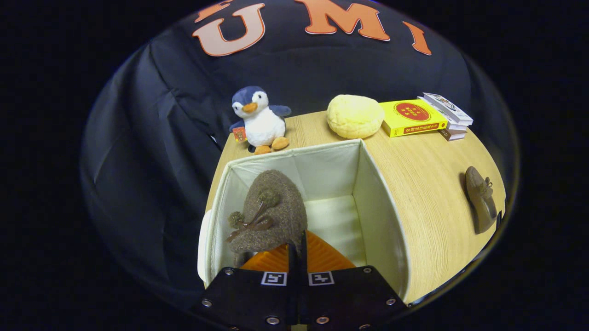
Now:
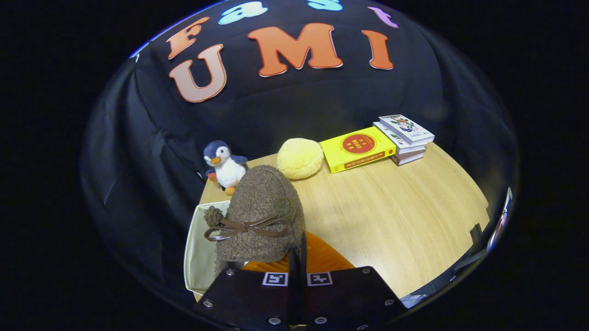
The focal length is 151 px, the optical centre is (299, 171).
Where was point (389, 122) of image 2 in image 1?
[434, 99]
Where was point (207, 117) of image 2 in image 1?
[234, 71]
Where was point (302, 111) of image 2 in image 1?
[349, 71]
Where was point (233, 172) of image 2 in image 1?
[271, 125]
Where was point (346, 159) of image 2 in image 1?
[405, 123]
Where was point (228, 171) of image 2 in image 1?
[262, 124]
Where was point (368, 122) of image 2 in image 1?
[412, 96]
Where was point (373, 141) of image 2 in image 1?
[426, 112]
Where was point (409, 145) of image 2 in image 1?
[456, 122]
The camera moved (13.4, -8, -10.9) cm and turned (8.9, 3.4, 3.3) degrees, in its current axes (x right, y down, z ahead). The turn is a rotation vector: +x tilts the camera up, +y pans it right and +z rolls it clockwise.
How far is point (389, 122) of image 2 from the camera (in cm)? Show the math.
Match in image 1: (434, 99)
Lens distortion: too large to triangulate
Estimated depth ≈ 58.3 cm
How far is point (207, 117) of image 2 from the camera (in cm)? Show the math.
Match in image 1: (234, 71)
Lens distortion: too large to triangulate
Estimated depth ≈ 62.0 cm
